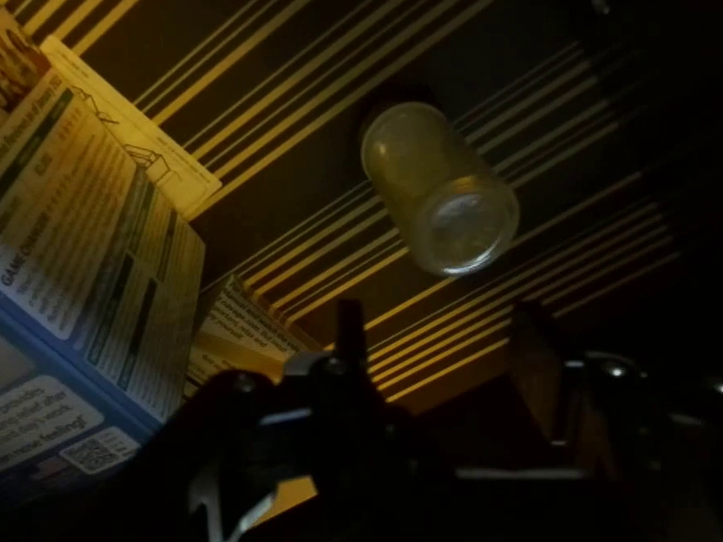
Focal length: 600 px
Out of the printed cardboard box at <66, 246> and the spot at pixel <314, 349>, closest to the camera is the printed cardboard box at <66, 246>.
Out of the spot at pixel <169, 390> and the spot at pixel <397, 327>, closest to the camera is the spot at pixel <169, 390>.
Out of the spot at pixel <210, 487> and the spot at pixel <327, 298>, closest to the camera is the spot at pixel <210, 487>.
